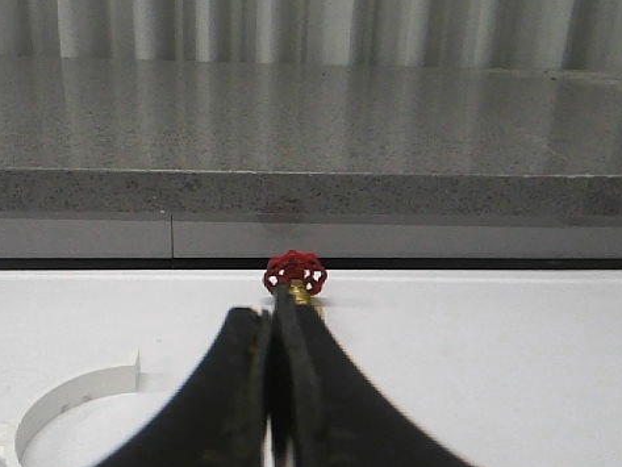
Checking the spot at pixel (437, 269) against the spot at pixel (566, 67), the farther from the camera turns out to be the spot at pixel (566, 67).
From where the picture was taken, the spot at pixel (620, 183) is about 58 cm away.
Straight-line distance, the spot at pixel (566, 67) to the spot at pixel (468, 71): 22 cm.
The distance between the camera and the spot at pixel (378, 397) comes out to 9 cm.
